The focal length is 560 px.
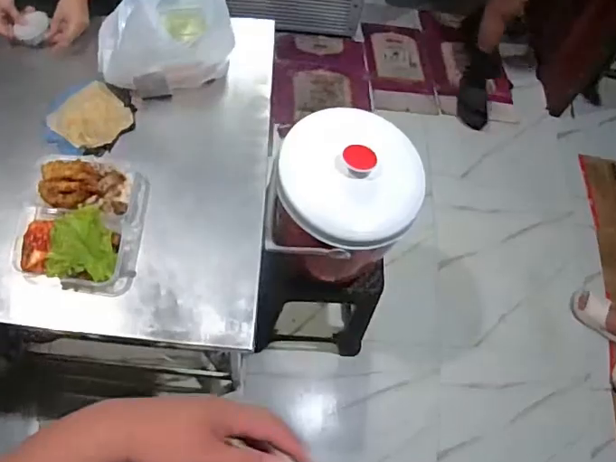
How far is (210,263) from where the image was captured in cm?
85.6

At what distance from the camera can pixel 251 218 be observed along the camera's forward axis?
89.4cm

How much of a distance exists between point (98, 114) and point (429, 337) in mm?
1214

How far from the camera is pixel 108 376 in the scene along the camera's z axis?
1.523 meters

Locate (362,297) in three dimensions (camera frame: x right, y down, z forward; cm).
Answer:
(12.3, 14.5, 122.9)

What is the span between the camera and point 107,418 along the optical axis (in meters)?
0.399

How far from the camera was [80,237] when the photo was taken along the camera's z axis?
0.763 m

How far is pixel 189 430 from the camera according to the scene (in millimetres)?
411

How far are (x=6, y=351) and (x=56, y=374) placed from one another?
176 mm

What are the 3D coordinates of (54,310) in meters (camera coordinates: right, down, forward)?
(-0.389, 0.120, 0.789)

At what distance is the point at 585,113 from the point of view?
83.03 inches

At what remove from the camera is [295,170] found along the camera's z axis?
36.73 inches

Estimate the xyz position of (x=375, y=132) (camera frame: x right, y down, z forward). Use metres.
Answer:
(0.124, -0.175, 0.986)

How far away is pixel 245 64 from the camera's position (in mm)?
1003
